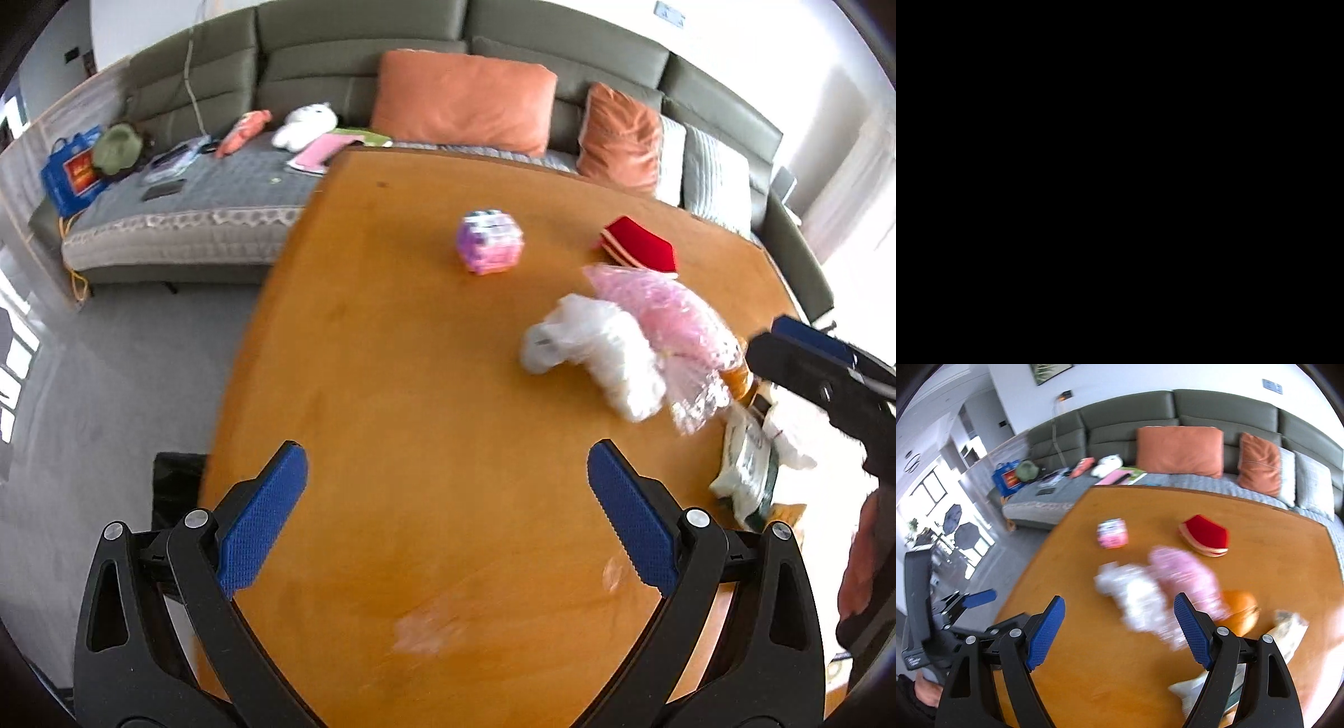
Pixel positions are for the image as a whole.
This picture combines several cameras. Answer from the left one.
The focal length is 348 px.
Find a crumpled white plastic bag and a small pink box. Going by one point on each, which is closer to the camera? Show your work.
Crumpled white plastic bag: at (599, 354), depth ≈ 20.1 cm
Small pink box: at (489, 241), depth ≈ 25.6 cm
Depths: 20.1 < 25.6
Answer: crumpled white plastic bag
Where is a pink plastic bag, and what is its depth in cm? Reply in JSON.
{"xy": [667, 314], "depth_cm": 21.6}
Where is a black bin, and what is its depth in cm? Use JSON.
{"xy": [177, 482], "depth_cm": 58.2}
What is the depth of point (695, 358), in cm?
21.6
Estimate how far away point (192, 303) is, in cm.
101.2
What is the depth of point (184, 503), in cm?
60.2
